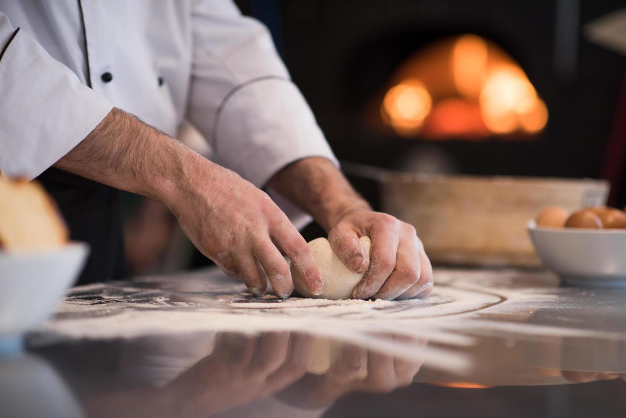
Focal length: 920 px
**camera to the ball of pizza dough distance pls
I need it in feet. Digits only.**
3.6

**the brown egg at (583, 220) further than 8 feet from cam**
nope

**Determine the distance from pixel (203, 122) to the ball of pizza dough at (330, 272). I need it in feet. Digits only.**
1.6

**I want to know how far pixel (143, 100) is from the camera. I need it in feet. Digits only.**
4.4

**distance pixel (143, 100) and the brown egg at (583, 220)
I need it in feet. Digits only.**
2.1

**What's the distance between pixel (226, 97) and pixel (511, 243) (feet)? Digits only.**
1.8

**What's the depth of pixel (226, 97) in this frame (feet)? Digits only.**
4.7

